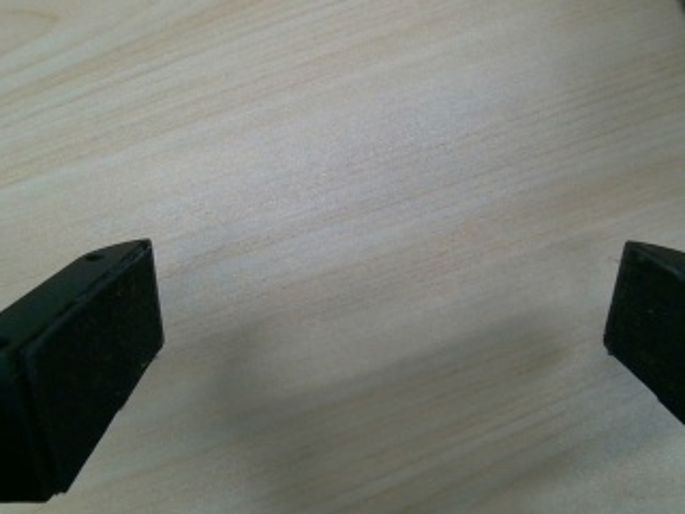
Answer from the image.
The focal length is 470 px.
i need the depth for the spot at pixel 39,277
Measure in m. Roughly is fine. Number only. 0.12
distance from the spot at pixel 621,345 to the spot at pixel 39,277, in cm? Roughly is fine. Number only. 14
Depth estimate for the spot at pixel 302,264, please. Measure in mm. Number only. 121
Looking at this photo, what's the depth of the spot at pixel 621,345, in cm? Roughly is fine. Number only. 9
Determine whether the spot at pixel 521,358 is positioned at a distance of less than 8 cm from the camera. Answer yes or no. No.
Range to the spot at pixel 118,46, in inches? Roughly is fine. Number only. 5
